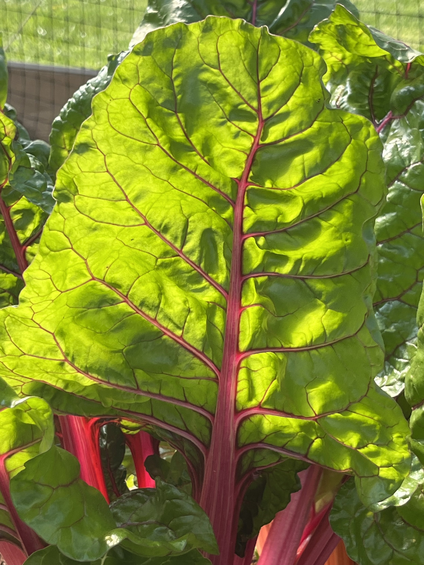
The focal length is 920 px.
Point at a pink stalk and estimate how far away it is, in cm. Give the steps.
Position in the image: (85, 447)
Endpoints: (72, 416), (107, 500)
Size in the image = √((107 − 72)² + (500 − 416)²) = 91 px
True size ≈ 6.5 cm
Distance from the camera = focal length × true size / size in the image = 920 × 6.5 / 91 = 65.7 cm
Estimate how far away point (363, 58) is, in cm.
61.7
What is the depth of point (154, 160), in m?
0.498
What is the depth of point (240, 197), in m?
0.508
